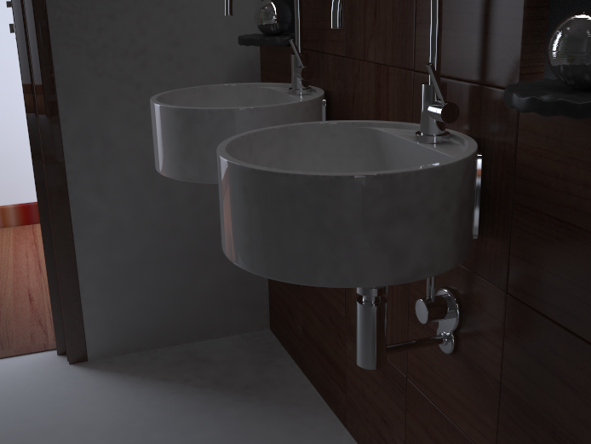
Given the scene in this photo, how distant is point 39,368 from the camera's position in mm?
2310

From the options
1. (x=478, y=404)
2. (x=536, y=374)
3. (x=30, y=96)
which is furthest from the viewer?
(x=30, y=96)

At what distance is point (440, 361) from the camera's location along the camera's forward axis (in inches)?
57.3

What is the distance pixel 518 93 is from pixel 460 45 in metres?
0.32

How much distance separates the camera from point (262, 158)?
4.50 feet

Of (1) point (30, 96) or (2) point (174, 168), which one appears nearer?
(2) point (174, 168)

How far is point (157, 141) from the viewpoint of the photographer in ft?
5.68

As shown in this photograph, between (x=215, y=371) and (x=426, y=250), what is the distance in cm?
132

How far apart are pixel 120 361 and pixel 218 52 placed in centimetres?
100

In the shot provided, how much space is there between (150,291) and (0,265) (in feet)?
3.74

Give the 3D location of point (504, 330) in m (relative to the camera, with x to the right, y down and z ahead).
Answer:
(0.34, 0.17, 1.24)

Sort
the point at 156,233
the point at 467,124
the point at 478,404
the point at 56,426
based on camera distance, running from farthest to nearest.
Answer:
the point at 156,233 → the point at 56,426 → the point at 478,404 → the point at 467,124

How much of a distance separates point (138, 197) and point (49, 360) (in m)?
0.61

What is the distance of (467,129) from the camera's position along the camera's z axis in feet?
4.16

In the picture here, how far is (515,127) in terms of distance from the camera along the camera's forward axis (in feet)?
3.75

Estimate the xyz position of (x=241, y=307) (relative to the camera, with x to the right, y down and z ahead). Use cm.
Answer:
(-18, 28, 249)

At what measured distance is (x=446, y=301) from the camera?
1.37m

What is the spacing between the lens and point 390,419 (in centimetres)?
171

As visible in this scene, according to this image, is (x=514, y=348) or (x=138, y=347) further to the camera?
(x=138, y=347)

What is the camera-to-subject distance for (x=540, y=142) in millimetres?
1097

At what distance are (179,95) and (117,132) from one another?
14.3 inches

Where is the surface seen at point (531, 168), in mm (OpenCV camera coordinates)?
(343, -78, 1122)

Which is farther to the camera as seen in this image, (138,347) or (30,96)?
(138,347)
